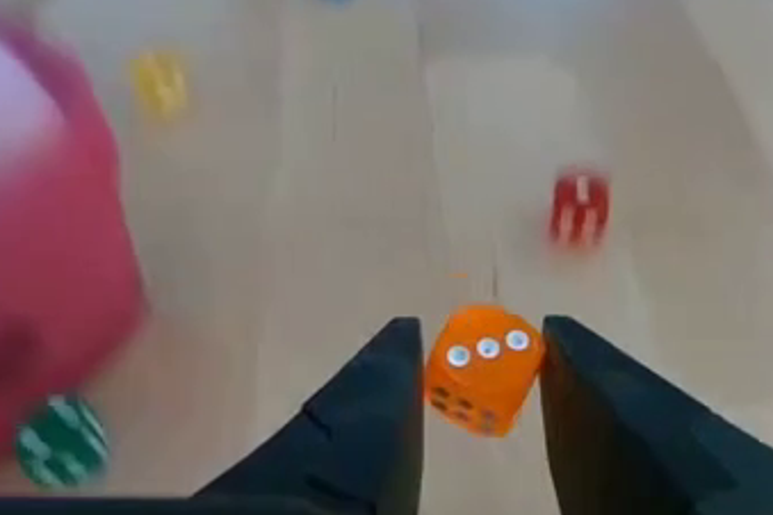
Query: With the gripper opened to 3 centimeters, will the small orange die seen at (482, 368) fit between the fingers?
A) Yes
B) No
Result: A)
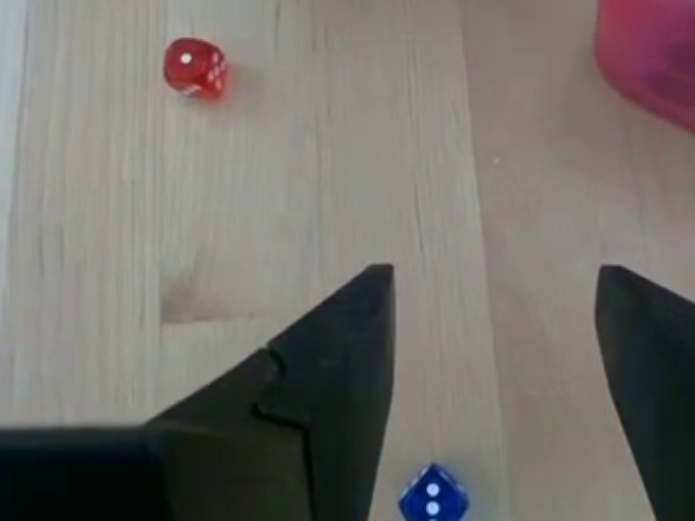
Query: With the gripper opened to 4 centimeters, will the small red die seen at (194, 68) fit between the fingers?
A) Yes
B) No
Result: A)
